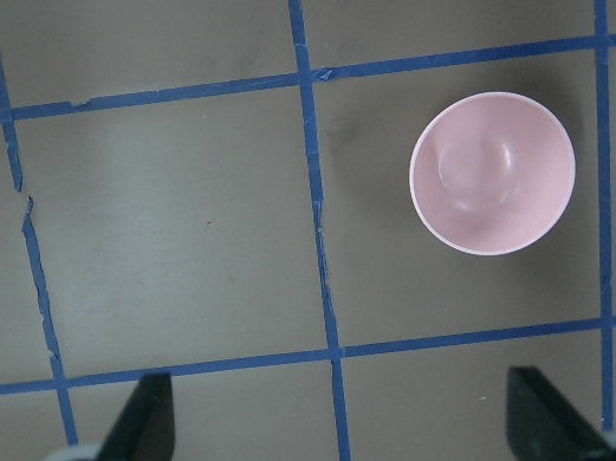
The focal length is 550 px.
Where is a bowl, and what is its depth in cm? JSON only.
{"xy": [491, 171], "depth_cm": 44.5}
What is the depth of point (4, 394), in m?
0.48
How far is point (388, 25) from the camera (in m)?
0.43
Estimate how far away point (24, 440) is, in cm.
49.3
